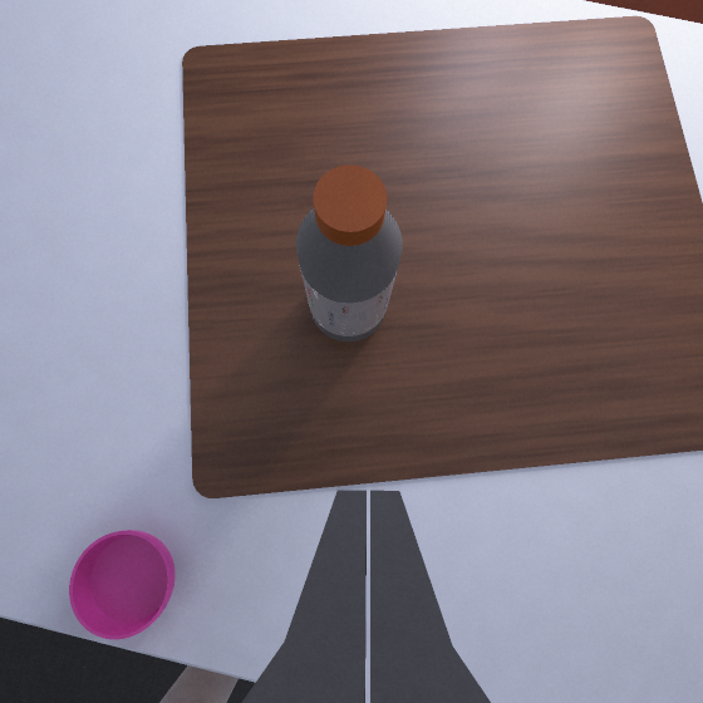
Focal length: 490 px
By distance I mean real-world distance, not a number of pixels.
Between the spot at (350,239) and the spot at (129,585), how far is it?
about 246 millimeters
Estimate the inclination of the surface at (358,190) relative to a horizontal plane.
about 0°
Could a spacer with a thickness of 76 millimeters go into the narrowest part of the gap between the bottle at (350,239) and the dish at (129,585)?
yes
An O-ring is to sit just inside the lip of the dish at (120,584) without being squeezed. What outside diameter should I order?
about 54 millimeters
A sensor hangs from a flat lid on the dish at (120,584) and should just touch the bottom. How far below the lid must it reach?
about 15 millimeters
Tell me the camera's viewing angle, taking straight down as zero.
about 12°
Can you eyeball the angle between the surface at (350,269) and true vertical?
about 25°
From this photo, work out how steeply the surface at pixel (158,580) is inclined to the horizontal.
about 0°
